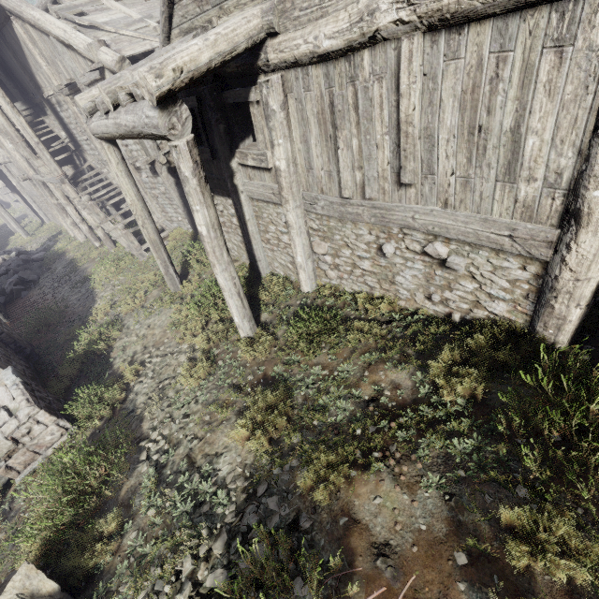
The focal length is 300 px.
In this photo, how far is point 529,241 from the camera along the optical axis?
371 centimetres

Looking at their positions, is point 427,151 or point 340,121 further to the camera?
point 340,121

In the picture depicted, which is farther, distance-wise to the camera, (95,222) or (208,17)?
(95,222)

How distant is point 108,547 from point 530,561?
498 cm

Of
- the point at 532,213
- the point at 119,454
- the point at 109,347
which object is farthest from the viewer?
the point at 109,347

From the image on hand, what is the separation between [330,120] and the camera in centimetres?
491

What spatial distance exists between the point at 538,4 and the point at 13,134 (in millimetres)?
19075

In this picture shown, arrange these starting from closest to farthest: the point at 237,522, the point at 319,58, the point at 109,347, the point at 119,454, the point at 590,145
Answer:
1. the point at 590,145
2. the point at 237,522
3. the point at 319,58
4. the point at 119,454
5. the point at 109,347

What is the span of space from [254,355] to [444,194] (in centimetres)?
452

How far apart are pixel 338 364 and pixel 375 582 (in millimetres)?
2929

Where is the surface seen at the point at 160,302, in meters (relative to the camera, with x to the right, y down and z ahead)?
(-4.72, 0.11, 10.17)

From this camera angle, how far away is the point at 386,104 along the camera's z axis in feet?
13.4

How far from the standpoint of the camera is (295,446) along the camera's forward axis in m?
4.25

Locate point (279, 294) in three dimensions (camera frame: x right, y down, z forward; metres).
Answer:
(-0.55, -0.14, 8.16)

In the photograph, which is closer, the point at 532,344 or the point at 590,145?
the point at 590,145

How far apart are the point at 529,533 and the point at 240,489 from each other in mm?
3376

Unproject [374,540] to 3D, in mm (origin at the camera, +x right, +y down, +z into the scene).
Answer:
(768, 2458, 3055)

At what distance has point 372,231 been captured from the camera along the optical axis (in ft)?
18.1

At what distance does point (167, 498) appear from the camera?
468 centimetres

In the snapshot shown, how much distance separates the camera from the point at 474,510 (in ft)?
9.60

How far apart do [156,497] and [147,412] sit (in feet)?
7.07

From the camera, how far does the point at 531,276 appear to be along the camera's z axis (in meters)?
3.97

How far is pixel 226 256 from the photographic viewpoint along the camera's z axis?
5.84 metres
